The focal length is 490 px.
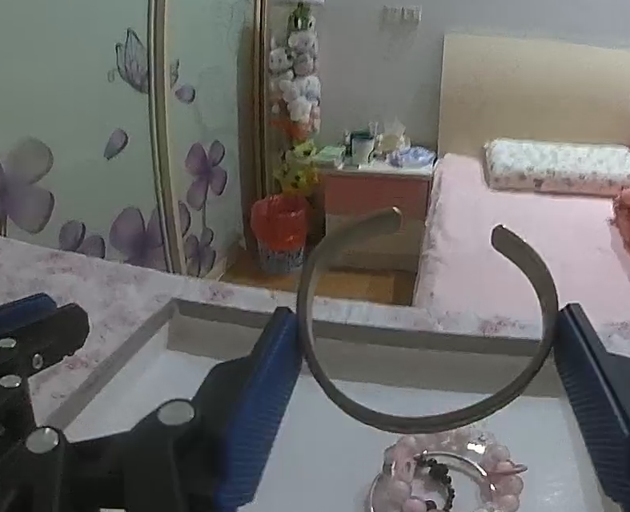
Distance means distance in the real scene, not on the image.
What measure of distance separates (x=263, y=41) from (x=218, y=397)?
7.760 ft

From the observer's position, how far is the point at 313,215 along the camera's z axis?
224.0 cm

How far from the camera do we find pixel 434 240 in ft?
4.517

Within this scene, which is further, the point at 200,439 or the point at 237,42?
the point at 237,42

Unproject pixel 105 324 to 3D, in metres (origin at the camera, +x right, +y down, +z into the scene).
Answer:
(-0.197, 0.066, 0.426)

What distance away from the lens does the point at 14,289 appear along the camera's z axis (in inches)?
18.87

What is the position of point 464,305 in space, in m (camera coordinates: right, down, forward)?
(0.324, 0.113, 1.044)

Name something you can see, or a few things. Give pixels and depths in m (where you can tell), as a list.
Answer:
- tray [350,335]: 0.363 m
- open metal cuff bangle [424,413]

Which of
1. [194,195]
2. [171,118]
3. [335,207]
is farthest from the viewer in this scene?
[335,207]

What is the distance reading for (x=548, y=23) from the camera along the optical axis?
185.6cm

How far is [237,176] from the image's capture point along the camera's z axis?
89.26 inches

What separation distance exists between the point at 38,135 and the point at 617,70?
223.7cm

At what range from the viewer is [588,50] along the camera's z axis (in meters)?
1.798

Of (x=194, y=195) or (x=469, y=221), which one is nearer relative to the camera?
(x=469, y=221)

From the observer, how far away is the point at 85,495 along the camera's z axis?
7.4cm

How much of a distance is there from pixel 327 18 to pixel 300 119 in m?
0.517

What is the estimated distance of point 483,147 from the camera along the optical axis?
208.4 cm

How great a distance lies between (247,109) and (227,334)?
80.75 inches
